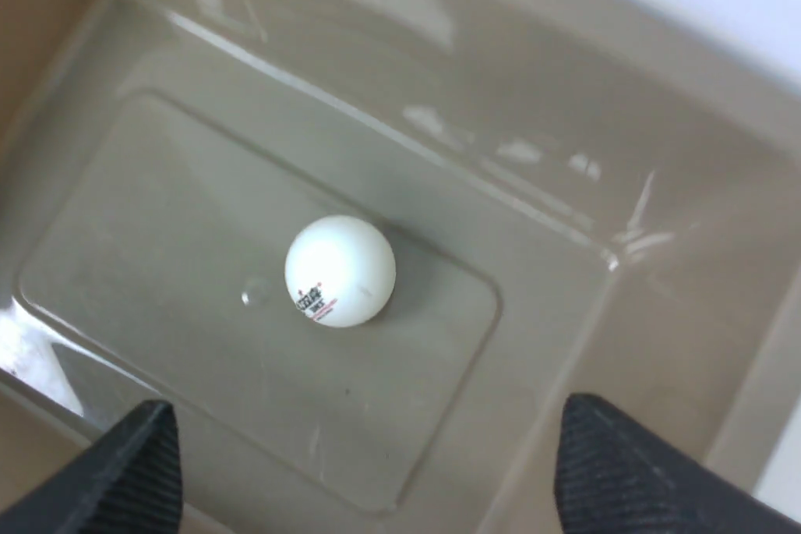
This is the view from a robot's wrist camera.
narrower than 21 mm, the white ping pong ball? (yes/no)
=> no
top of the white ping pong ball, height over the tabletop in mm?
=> approx. 38 mm
